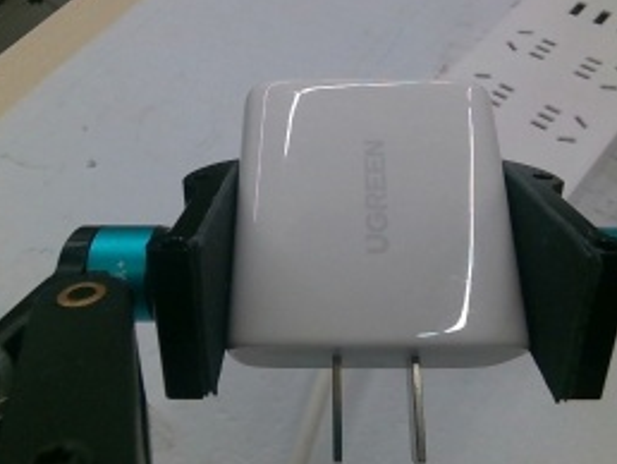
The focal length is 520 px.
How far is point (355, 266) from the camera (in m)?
0.092
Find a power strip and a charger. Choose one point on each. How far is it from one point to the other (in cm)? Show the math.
Power strip: at (572, 60), depth: about 26.8 cm
Charger: at (374, 266), depth: about 9.2 cm
Offset in the image plane: about 14.7 cm
Depth offset = 26.8 - 9.2 = 17.6 cm
Total distance = sqrt(offset in the image plane^2 + depth offset^2) = sqrt(14.7^2 + 17.6^2) = 22.9 cm
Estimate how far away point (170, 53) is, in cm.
35.8
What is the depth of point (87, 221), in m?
0.284
